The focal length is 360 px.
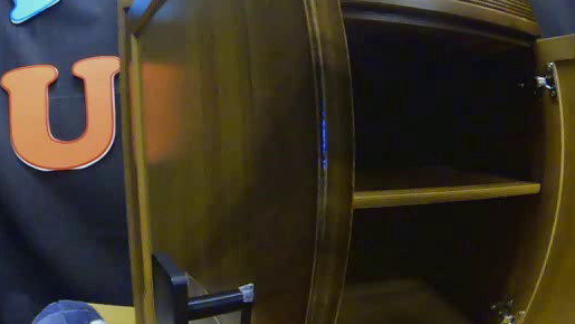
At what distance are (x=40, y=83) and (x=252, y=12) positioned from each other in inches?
28.49

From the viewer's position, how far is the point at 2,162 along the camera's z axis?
610 mm

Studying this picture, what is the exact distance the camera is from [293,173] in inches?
5.18

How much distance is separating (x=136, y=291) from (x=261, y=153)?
0.264m

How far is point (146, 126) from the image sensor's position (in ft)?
0.950

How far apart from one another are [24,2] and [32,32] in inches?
4.14

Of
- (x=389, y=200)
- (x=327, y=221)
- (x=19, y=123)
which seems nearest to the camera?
(x=327, y=221)

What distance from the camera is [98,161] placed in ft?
2.265

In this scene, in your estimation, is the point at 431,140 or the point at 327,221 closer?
the point at 327,221

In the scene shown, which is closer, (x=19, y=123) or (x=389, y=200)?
(x=389, y=200)

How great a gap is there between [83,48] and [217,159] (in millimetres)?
697

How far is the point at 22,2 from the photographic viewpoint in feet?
1.980

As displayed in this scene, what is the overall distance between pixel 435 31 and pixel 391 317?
0.499 m

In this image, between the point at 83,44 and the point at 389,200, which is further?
the point at 83,44

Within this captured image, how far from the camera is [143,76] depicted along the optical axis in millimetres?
285

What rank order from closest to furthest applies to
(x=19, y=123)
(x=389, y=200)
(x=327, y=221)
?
1. (x=327, y=221)
2. (x=389, y=200)
3. (x=19, y=123)

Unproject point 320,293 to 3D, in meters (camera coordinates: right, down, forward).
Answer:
(0.015, 0.054, 0.126)

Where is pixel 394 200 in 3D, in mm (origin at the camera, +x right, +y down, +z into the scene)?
(109, 41, 346)

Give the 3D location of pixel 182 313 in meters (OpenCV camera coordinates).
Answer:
(-0.033, 0.060, 0.109)

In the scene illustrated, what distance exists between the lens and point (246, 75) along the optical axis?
15.1 cm

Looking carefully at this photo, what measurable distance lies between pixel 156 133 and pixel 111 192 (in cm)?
53.0

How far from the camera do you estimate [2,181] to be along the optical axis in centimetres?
61.1

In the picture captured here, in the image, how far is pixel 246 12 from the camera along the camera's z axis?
0.143m
